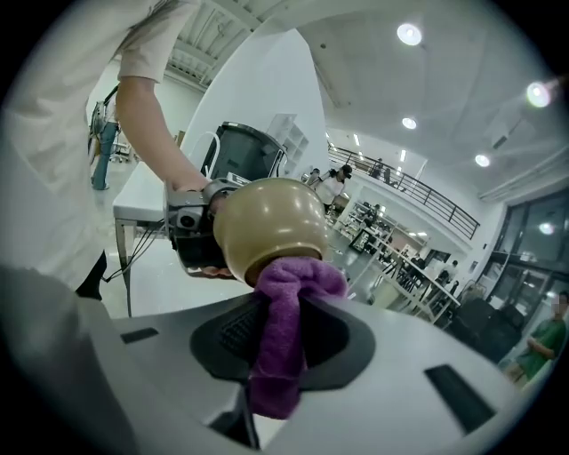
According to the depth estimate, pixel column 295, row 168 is 283 centimetres from the camera.
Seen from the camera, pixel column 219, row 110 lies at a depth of 120 centimetres.
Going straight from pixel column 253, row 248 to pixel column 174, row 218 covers 12 centimetres.
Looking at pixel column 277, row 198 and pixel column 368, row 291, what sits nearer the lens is pixel column 277, row 198.
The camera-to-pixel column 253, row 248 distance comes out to 10 centimetres.
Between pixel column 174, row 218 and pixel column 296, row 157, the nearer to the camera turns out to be pixel column 174, row 218.
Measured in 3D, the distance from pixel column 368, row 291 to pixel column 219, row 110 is 314 centimetres.
